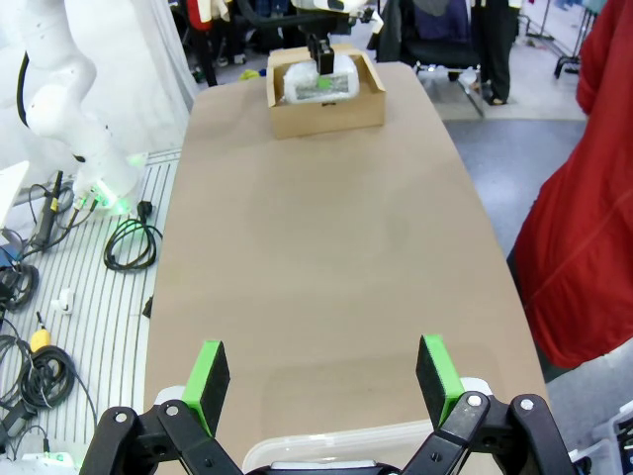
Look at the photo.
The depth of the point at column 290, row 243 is 60.6 centimetres.
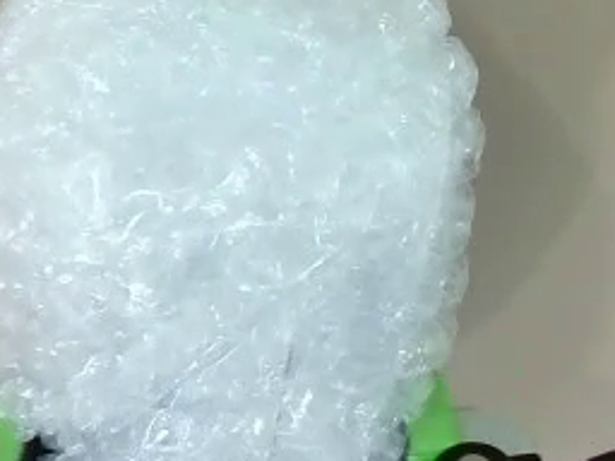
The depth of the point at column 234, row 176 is 10.6 centimetres.
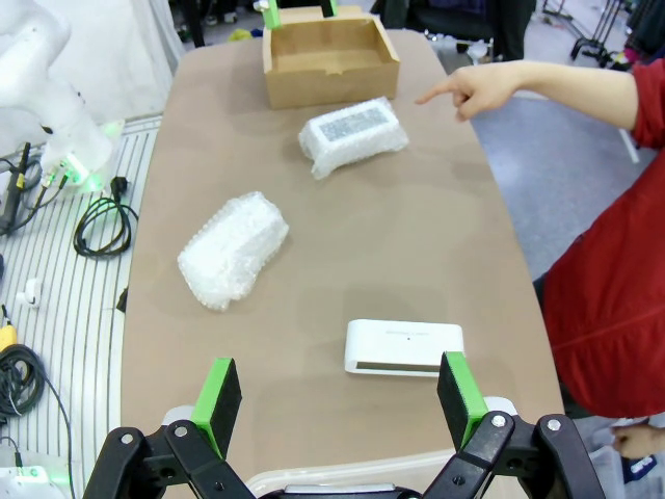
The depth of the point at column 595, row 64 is 246.1 centimetres.
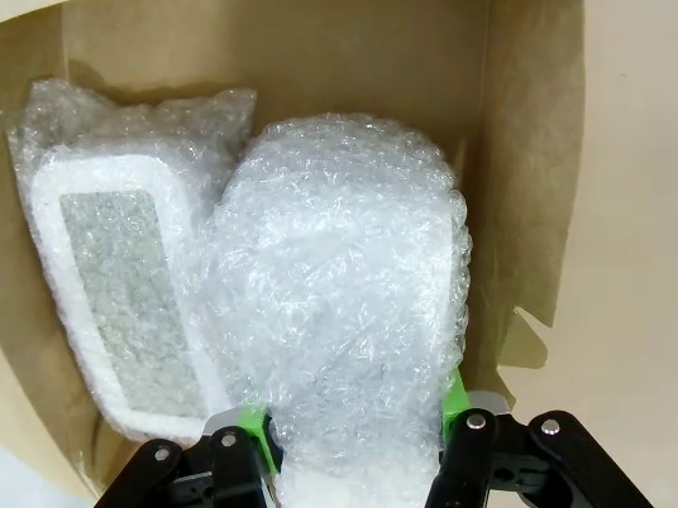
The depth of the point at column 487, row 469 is 8.5 centimetres.
